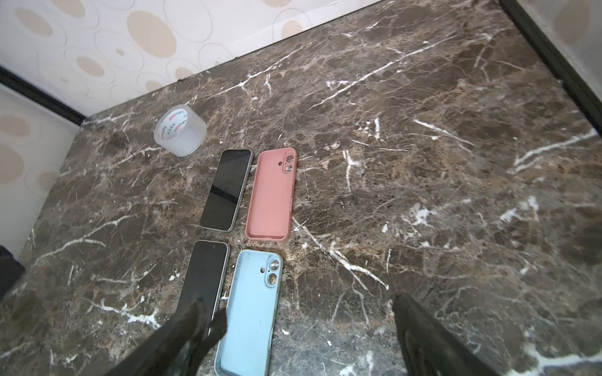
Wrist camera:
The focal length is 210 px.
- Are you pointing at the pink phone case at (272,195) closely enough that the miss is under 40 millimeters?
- Nope.
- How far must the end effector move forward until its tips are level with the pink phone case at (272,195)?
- 9.7 inches.
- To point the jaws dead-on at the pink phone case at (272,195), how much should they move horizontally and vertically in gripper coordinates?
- Left: 1.7 inches, down: 3.3 inches.
